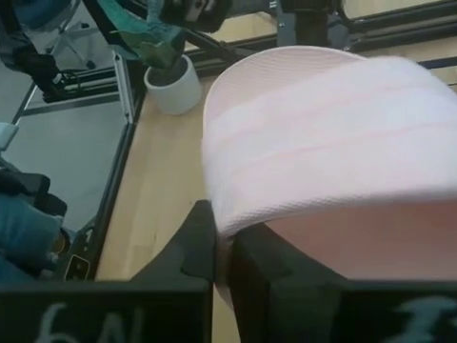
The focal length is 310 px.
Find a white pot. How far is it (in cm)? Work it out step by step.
Location: (178, 95)
Opposite edges: (151, 96), (197, 78)
Apparent size = sqrt((197 - 151)**2 + (96 - 78)**2) = 49 px
True size ~ 9.3 cm
Distance = focal length * true size / apparent size = 310 * 9.3 / 49 = 58.8 cm
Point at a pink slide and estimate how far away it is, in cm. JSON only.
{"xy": [347, 146], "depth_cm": 8.2}
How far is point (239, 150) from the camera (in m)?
0.102
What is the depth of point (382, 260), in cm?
11.9
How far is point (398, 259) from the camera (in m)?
0.117
